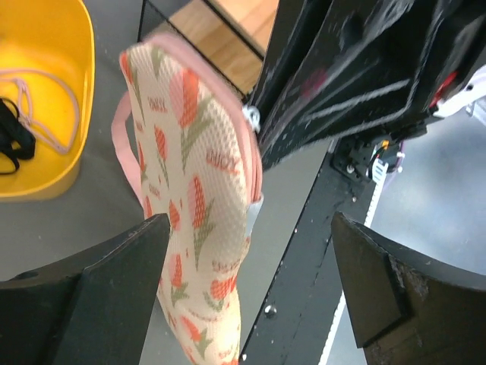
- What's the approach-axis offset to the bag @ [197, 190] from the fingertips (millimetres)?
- 7 mm
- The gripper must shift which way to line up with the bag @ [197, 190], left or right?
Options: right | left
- left
